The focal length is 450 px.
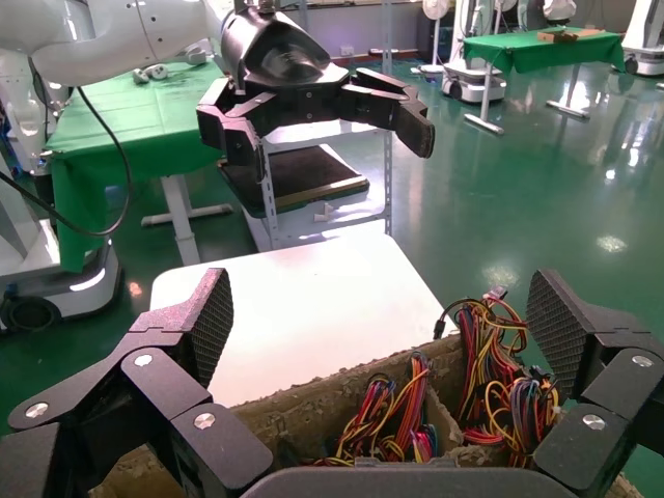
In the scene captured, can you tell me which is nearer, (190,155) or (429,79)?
(190,155)

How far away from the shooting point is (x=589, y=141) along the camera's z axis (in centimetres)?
320.8

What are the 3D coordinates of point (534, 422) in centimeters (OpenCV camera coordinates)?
(15.9, 13.7, 34.6)

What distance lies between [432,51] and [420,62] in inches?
7.15

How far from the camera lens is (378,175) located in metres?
2.72

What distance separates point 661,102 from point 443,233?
3072mm

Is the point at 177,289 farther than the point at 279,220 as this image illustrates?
No

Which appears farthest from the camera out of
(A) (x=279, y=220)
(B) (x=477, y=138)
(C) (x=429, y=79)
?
(C) (x=429, y=79)

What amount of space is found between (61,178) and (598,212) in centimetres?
245.2

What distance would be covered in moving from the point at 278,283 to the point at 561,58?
3.10m

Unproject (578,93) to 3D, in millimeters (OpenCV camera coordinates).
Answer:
(2325, -1464, 4166)

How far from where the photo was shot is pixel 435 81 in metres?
4.71

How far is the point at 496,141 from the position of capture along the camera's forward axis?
3.27 m

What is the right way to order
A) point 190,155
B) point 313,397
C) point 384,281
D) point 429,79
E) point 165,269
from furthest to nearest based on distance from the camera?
point 429,79 > point 165,269 > point 190,155 > point 384,281 > point 313,397

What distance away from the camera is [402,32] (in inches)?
203.81

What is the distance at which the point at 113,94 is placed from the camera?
66.76 inches

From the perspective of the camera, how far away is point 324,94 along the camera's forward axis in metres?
0.32

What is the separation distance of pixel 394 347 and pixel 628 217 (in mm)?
2111

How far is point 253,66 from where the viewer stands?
13.14 inches

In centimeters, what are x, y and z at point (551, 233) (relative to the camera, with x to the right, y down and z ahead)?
(110.6, -7.6, 223.2)

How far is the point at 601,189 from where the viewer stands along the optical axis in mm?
2587

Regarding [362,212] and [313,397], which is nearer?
[313,397]

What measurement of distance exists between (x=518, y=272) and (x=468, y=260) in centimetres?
22.4
